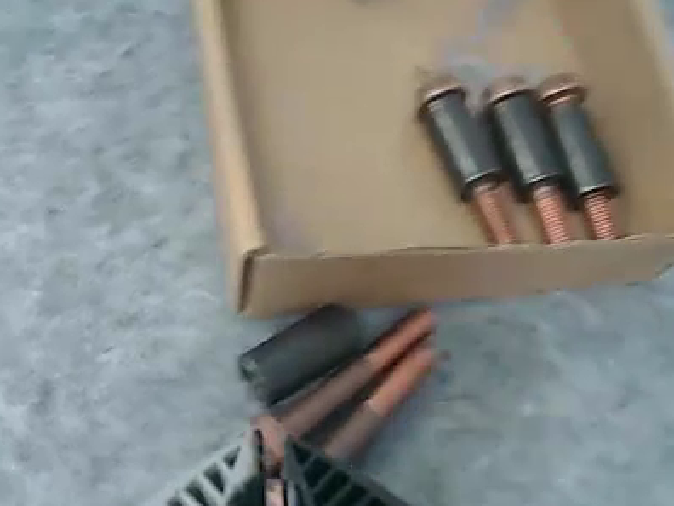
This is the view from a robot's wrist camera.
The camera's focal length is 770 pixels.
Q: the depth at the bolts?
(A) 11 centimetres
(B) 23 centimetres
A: B
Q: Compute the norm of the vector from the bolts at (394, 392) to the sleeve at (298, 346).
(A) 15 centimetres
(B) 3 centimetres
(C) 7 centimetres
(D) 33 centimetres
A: B
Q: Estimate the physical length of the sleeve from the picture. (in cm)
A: 4 centimetres
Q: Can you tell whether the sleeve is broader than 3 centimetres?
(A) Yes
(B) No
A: B
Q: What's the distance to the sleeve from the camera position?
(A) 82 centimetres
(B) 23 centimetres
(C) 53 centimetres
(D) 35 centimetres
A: B
